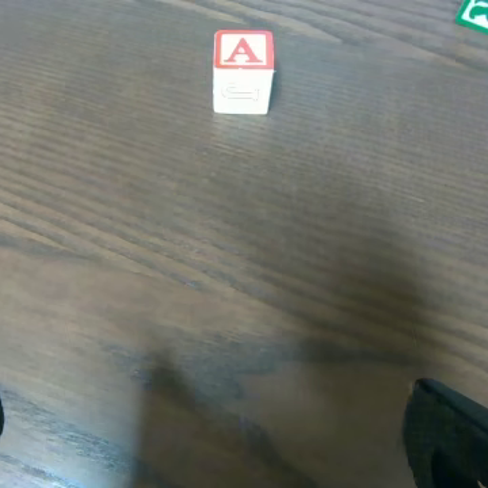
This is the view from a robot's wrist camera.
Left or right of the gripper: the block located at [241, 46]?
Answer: right
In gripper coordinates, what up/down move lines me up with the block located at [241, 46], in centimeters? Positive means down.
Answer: -6.4
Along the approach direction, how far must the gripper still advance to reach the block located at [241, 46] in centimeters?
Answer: 17.3
